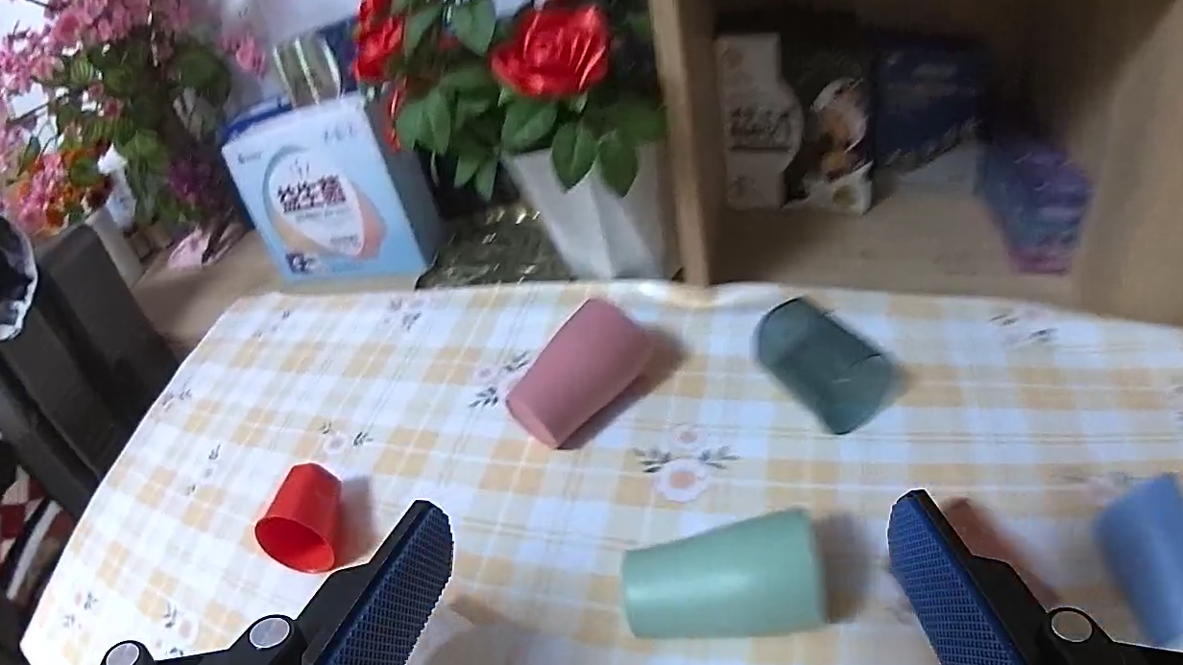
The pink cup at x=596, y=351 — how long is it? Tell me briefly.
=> around 112 mm
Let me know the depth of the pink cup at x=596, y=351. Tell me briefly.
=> 439 mm.
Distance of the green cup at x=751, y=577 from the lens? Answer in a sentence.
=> It's about 288 mm away.
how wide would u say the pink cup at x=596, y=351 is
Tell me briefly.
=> Somewhere near 64 mm.
